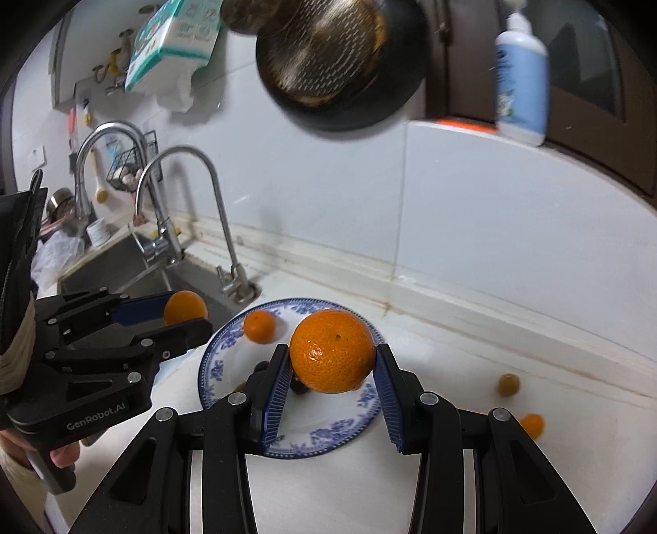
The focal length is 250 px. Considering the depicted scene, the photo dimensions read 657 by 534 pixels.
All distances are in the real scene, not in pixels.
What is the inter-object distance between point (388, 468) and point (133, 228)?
1030 millimetres

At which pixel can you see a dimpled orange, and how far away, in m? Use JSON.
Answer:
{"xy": [333, 351], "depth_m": 0.099}

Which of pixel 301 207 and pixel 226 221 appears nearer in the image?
pixel 226 221

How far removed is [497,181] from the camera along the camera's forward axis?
199 mm

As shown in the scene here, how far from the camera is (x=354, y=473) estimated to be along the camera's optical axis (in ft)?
0.574

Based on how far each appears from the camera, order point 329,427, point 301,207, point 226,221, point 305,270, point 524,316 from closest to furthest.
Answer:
point 329,427, point 524,316, point 226,221, point 301,207, point 305,270

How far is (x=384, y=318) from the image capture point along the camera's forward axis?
1.090ft

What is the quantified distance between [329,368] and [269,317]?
0.701ft

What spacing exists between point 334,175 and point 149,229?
709mm

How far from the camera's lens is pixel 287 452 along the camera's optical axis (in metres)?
0.182

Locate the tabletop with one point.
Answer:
[568,400]

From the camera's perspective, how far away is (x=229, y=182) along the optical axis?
1.352 feet

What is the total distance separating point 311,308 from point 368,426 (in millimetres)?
172

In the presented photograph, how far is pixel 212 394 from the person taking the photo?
22.8cm

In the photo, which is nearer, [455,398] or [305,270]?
[455,398]

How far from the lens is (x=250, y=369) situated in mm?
264

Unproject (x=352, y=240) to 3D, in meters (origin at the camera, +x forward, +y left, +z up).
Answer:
(0.340, -0.028, 0.058)

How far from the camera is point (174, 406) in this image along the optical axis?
0.714 ft

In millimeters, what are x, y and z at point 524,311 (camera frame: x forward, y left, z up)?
(247, -239, -36)
